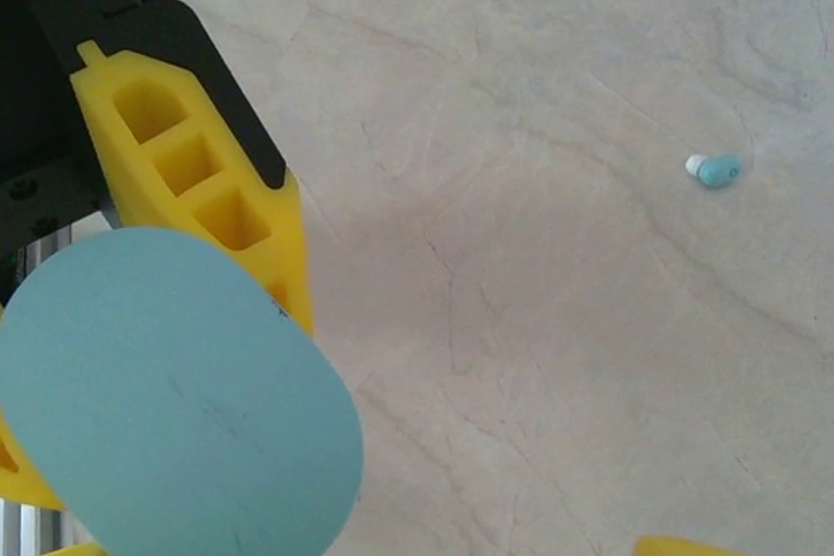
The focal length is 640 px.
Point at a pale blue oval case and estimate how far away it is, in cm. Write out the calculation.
Location: (178, 412)
Opposite edges: (71, 510), (285, 315)
Apparent span = √((285 - 71)² + (510 - 315)²) = 290 px
Physical span ≈ 3.8 cm
Distance from the camera = focal length × physical span / apparent span = 640 × 3.8 / 290 = 8.4 cm
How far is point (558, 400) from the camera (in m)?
0.322
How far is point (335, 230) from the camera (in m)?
0.394
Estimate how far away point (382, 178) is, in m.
0.406
